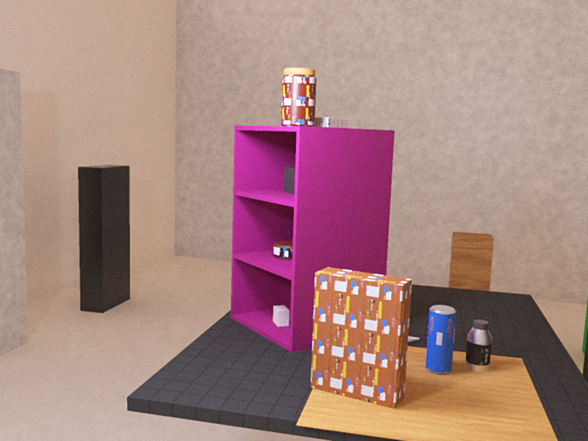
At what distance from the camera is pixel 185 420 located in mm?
2365

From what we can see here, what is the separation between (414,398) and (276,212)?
0.645 metres

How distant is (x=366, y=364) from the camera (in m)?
1.068

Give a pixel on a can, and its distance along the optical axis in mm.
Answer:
(440, 339), 1201 mm

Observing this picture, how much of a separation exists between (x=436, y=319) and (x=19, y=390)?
2099 mm

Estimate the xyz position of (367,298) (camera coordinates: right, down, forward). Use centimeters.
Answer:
(13.0, 13.8, 105.4)

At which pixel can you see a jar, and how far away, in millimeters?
(298, 97), 1362 millimeters

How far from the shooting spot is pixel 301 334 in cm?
132.2

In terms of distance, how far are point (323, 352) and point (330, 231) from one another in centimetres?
31.4

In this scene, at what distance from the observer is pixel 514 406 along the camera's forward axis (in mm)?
1081

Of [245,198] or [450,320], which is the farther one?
[245,198]

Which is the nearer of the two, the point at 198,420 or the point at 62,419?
the point at 198,420

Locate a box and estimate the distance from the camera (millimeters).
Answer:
(361, 335), 1067 millimeters

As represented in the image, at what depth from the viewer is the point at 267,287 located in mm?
1585

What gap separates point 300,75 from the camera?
135.9 centimetres

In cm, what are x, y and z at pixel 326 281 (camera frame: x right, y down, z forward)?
(6.0, 11.3, 108.8)

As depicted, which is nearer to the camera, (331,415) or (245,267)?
(331,415)

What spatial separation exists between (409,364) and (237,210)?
0.563m

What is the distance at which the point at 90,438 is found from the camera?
7.234 ft

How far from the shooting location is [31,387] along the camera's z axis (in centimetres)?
261.7

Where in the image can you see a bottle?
(478, 348)
